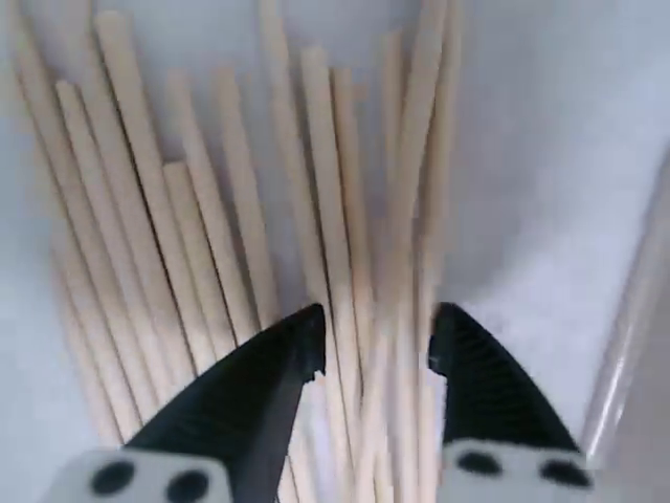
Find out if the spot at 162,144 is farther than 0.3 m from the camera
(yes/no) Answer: No
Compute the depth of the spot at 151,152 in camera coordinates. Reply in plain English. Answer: The spot at 151,152 lies at roughly 0.119 m from the camera.
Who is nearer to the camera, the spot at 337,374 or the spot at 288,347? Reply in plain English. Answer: Measured from the camera, the closer of the spot at 337,374 and the spot at 288,347 is the spot at 288,347.
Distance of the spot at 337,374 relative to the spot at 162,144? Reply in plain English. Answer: The 3D distance between the spot at 162,144 and the spot at 337,374 comes to 0.082 m.
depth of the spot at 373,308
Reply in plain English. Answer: The camera's distance to the spot at 373,308 comes out to 0.141 m.
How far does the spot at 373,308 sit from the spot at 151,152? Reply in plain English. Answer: A string stretched from the spot at 151,152 to the spot at 373,308 would measure 0.074 m.
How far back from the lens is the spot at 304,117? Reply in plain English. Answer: The distance from the camera to the spot at 304,117 is 0.118 m.
